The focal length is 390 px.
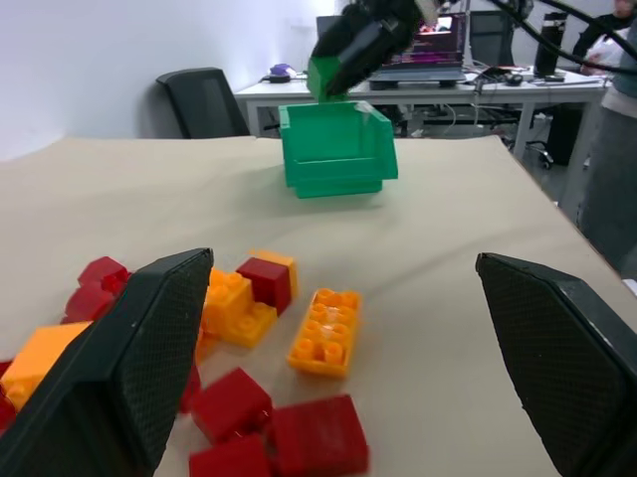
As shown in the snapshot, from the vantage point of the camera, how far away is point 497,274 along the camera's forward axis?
0.09 metres

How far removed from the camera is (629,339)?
0.204ft

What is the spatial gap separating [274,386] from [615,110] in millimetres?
978

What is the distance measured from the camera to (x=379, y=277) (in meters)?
0.31

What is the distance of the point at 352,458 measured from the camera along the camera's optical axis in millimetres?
161

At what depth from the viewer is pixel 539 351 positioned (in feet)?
0.24

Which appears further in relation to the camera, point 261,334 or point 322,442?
point 261,334

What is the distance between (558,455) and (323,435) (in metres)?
0.12

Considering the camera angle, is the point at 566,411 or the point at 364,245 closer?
the point at 566,411

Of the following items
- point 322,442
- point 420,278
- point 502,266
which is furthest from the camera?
point 420,278

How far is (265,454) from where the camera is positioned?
0.16 metres

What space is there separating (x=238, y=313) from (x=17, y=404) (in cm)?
11.8

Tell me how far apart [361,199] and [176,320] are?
37.2cm

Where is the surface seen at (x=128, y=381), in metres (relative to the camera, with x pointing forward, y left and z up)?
(0.059, 0.029, -0.022)

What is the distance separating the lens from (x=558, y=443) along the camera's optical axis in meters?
0.07

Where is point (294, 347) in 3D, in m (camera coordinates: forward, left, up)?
(0.222, 0.014, -0.061)

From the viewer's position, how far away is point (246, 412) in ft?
0.60

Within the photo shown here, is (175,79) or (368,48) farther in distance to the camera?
(175,79)

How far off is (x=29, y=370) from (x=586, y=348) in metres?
0.23

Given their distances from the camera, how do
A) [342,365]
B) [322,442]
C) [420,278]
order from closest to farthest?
[322,442], [342,365], [420,278]

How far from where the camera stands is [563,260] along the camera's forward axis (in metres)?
0.32

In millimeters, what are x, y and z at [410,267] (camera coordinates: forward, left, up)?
(318, -75, -22)

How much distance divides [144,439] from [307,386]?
0.16 m
